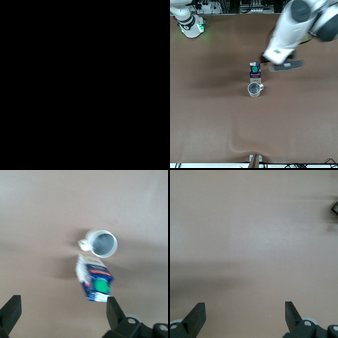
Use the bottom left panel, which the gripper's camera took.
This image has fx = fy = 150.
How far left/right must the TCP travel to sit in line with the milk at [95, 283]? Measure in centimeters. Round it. Right by 7 cm
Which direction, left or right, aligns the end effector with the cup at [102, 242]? Right
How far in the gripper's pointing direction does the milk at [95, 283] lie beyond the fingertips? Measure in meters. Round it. 0.21 m
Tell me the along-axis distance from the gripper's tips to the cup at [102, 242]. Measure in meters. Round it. 0.39 m
